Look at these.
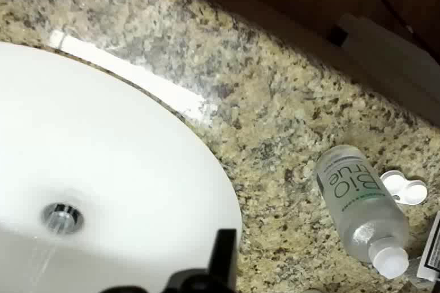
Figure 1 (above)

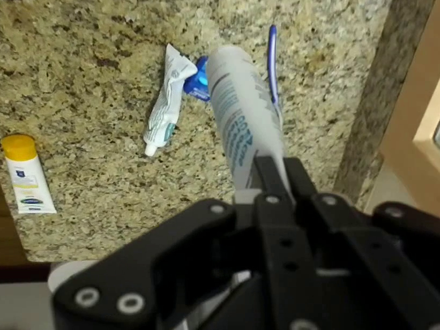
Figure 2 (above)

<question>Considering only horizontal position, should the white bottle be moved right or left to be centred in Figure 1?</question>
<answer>left</answer>
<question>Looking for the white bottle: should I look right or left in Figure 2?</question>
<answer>left</answer>
